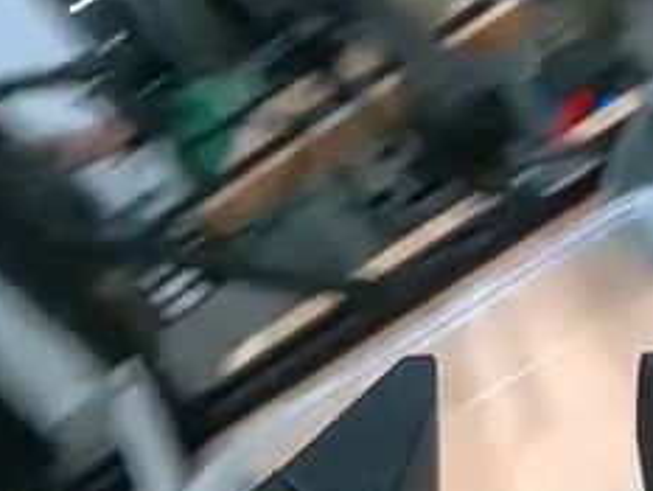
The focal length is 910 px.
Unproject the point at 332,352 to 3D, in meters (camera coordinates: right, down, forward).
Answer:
(0.008, 0.096, 0.837)

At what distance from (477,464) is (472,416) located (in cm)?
5.7

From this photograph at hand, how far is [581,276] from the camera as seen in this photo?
672mm

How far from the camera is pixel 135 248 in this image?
2.667ft

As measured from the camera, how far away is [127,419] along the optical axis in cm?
81.7

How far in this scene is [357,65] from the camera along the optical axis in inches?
75.12

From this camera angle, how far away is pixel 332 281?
0.824 meters

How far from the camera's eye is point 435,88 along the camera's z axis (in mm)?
752

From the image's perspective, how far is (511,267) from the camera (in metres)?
0.759

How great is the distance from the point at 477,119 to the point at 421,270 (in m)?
0.145

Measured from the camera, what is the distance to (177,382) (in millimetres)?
856

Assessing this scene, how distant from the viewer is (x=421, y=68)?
29.64 inches

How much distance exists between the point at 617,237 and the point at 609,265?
0.122ft

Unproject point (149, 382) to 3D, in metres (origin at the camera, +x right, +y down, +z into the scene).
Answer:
(-0.152, 0.122, 0.845)

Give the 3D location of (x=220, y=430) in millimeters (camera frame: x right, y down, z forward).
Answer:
(-94, 170, 866)

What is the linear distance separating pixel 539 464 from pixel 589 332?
12.2 centimetres
